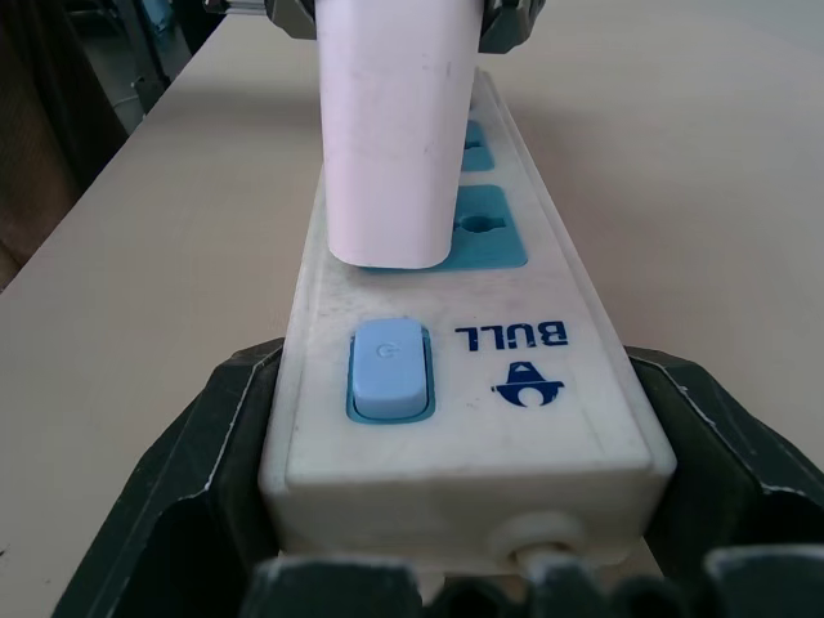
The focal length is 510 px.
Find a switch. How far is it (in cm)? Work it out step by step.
Position in the image: (389, 371)
Endpoints: (351, 371), (425, 368)
Size in pixels = √((425 − 351)² + (371 − 368)²) = 74 px
Actual size ≈ 1.0 cm
Distance from the camera = focal length × actual size / size in pixels = 510 × 1.0 / 74 = 6.9 cm
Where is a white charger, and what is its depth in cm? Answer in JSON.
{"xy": [393, 128], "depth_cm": 7.5}
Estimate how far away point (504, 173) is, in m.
0.12
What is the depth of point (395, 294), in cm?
8.9
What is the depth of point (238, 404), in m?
0.07
